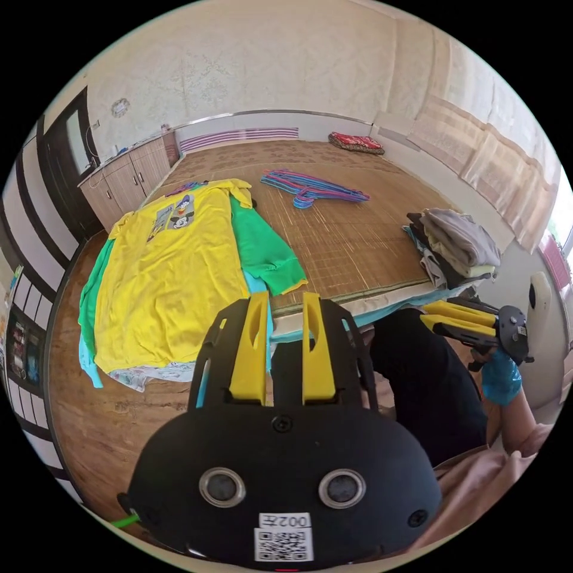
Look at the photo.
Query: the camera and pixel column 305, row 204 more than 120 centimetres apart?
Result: No
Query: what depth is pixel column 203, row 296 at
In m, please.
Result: 0.357
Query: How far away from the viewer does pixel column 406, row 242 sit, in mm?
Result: 565
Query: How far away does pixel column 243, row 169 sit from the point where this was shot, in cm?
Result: 90.5
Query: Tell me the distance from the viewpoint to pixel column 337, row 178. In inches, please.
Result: 34.5
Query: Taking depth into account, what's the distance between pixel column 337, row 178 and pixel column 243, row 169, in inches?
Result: 23.6
